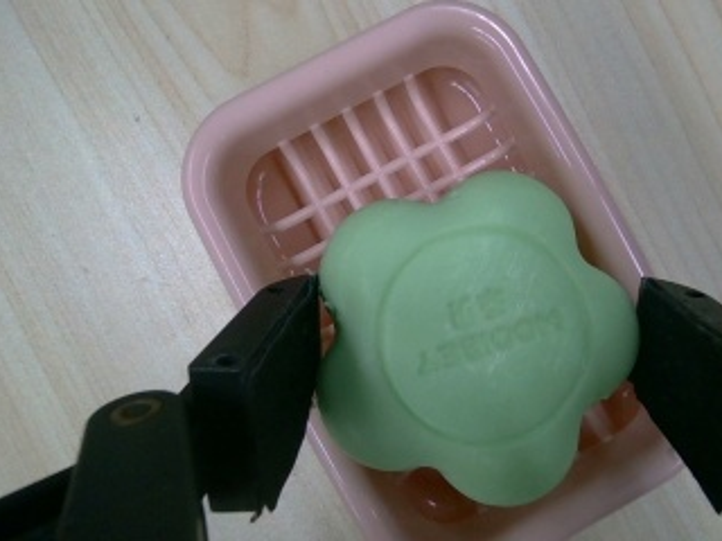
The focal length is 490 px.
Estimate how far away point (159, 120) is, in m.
0.142
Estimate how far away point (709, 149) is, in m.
0.145
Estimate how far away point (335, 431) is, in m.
0.082
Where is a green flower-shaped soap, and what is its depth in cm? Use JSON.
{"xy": [486, 327], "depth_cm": 7.2}
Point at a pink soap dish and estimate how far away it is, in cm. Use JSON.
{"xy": [420, 107], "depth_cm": 11.9}
